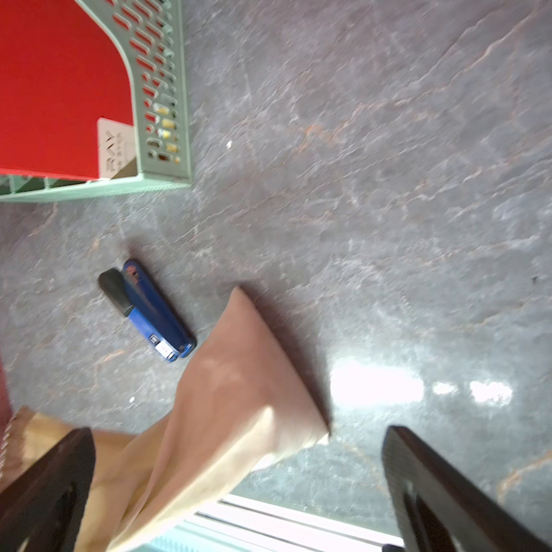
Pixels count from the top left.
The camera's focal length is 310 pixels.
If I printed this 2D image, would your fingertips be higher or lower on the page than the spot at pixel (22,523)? higher
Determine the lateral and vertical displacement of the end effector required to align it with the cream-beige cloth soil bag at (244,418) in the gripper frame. right 0.007 m, then down 0.133 m
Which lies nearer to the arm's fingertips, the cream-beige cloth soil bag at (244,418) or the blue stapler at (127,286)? the cream-beige cloth soil bag
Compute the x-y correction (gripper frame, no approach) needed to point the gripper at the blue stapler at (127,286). left 0.146 m, then down 0.117 m
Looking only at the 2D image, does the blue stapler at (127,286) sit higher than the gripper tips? yes
